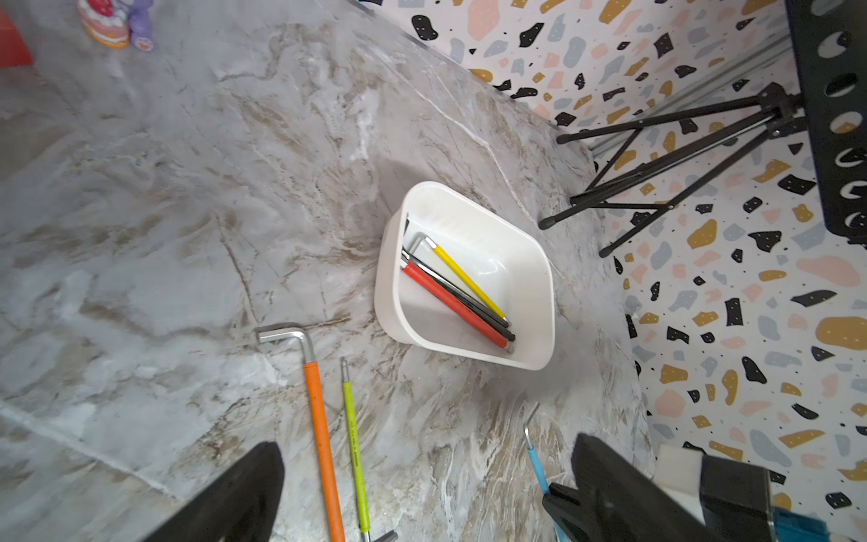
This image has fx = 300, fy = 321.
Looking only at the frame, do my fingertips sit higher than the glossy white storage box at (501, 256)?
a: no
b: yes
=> a
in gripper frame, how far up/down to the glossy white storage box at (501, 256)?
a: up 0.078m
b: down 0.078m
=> b
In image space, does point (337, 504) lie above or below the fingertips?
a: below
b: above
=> a
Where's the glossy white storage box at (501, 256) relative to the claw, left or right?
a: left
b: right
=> b
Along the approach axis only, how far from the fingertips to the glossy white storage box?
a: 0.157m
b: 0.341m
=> b
